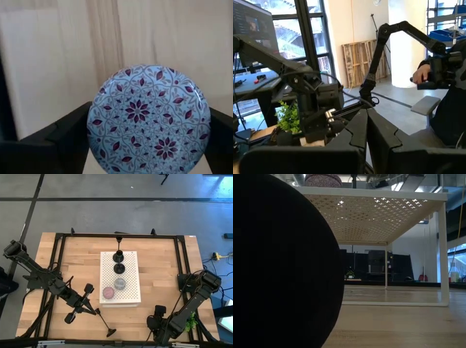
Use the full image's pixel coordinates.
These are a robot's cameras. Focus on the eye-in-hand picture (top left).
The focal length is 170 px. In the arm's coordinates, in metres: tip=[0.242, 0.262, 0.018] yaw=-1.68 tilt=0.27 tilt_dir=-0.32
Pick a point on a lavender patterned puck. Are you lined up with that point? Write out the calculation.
Lavender patterned puck: at (149, 117)
Spot straight below the gripper: (146, 109)
Offset right in the image ≈ -0.002 m
Offset up in the image ≈ 0.003 m
Image right, in the arm's axes = (cos(yaw), sin(yaw)) = (cos(-1.68), sin(-1.68)) = (-0.109, -0.994)
Image up, in the arm's axes = (-sin(yaw), cos(yaw)) = (0.994, -0.109)
Move = offset right × image right + offset up × image up = -0.002 × (-0.109, -0.994) + 0.003 × (0.994, -0.109) = (0.003, 0.002) m
New position = tip + move = (0.242, 0.262) + (0.003, 0.002) = (0.245, 0.264) m
Length of the move = √(0.003² + 0.002²) = 0.004 m
Lined up (within 0.02 m)? 0.004 < 0.02, so yes
